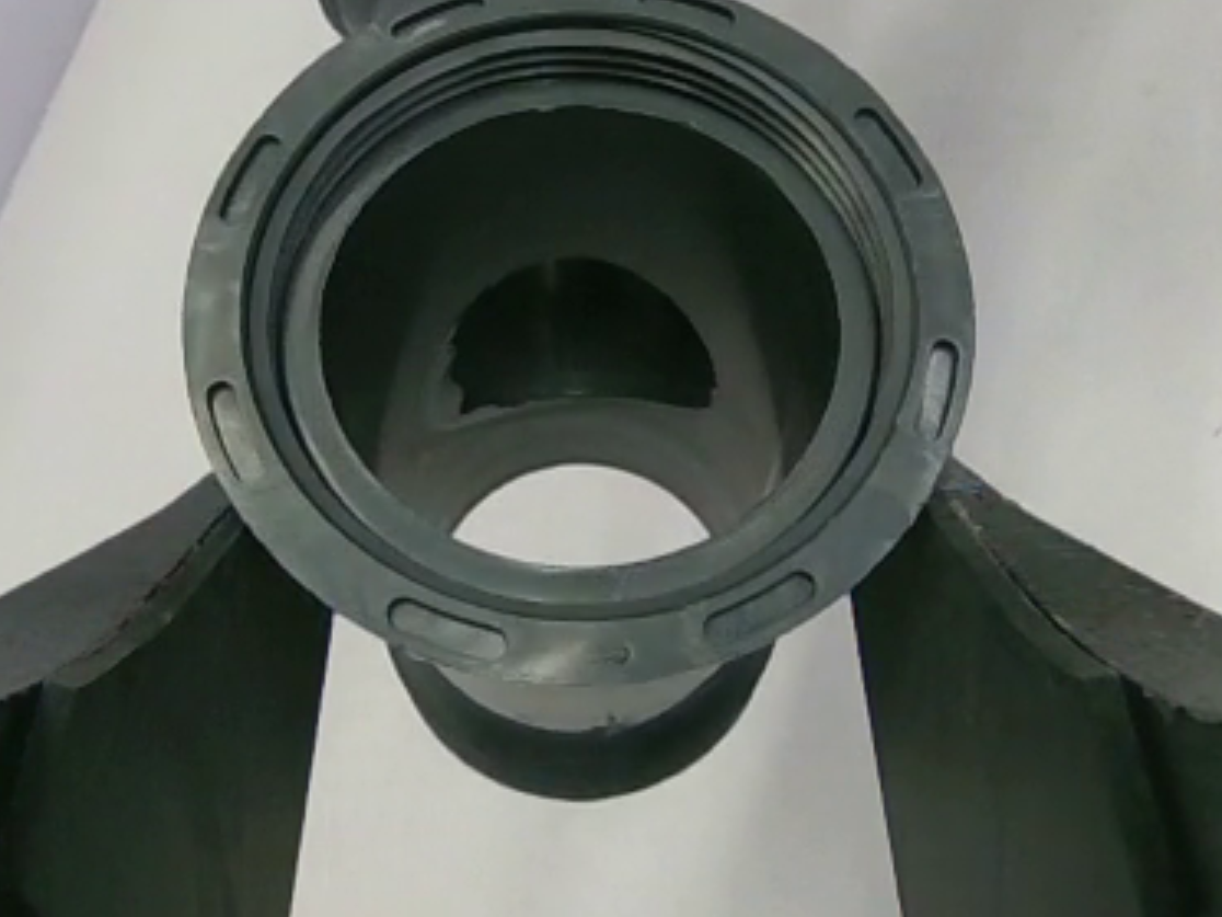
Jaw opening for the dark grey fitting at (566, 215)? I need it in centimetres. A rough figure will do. It measures about 7 cm.
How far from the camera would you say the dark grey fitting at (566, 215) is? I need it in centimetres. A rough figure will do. Approximately 15 cm.
